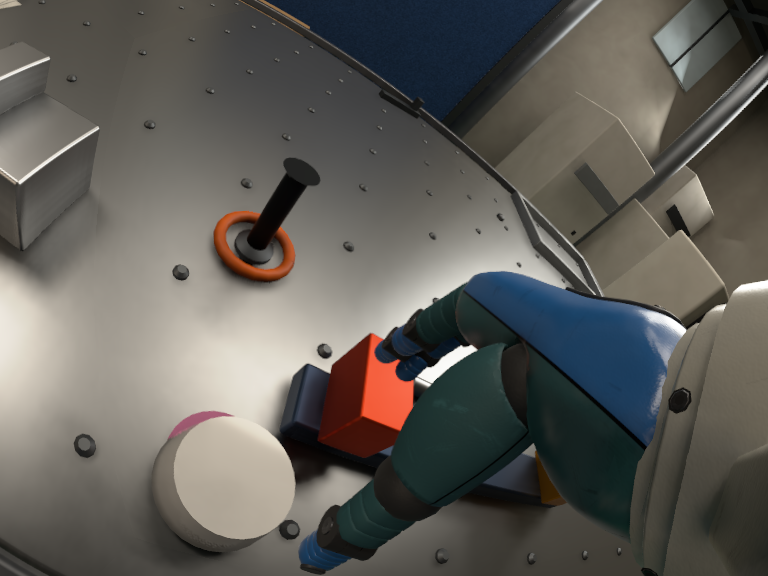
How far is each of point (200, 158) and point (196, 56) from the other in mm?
456

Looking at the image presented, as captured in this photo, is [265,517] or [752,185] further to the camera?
[752,185]

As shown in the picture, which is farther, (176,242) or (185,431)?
(176,242)

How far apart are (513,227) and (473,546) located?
1321 mm

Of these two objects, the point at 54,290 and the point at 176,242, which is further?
the point at 176,242

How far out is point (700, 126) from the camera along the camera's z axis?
8.126 ft

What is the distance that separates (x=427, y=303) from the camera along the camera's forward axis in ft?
2.322

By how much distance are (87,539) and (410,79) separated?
357.2cm

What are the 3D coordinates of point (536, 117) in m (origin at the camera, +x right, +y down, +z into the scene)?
(1.804, -2.017, 3.795)

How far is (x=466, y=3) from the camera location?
247.8 centimetres

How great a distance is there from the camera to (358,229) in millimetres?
709

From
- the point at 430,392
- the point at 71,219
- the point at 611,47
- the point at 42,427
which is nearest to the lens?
the point at 430,392

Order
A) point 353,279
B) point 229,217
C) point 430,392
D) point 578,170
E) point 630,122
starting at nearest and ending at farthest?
point 430,392 → point 229,217 → point 353,279 → point 578,170 → point 630,122

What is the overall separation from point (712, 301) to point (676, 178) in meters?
2.508

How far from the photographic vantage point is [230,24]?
1.007 metres

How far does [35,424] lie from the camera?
203 millimetres

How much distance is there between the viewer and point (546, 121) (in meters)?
3.393

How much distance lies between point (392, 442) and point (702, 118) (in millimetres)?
4277

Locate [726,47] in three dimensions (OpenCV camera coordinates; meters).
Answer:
(4.413, -3.099, 2.521)

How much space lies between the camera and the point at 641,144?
3.774 m

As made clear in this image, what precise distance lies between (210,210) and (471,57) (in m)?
3.219

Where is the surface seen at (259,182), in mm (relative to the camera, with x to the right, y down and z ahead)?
(-217, -184, 600)

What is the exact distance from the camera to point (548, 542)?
506 millimetres
